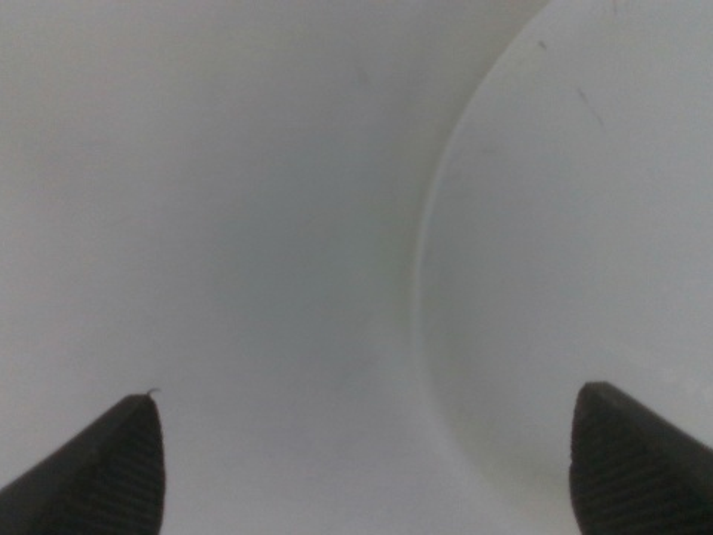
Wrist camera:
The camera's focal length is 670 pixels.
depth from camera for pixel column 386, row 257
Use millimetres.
186
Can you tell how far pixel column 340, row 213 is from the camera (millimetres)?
179
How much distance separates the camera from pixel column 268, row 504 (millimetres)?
186
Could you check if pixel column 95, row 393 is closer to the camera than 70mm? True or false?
False.
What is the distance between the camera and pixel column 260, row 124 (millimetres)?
169
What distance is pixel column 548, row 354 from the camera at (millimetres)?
209
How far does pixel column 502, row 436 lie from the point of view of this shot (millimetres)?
205
